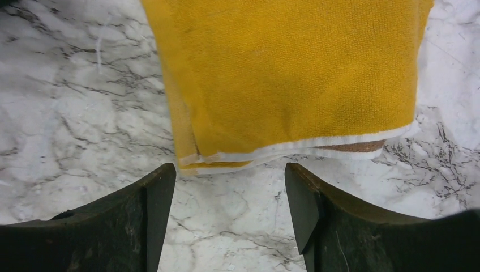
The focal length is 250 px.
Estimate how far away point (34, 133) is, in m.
0.185
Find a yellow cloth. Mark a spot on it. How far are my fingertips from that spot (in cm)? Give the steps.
Where the fingertips would meet: at (230, 168), depth ≈ 14.9 cm
Yellow cloth: at (290, 71), depth ≈ 15.8 cm
Forward = object depth − fingertip depth = 15.8 − 14.9 = 0.9 cm
Right of the fingertips ≈ 3.8 cm
Down from the fingertips ≈ -6.1 cm
Total distance = √(forward² + right² + down²) = √(0.9² + 3.8² + (-6.1)²) = 7.2 cm
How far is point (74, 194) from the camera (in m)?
0.200
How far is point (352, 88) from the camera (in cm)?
15.7
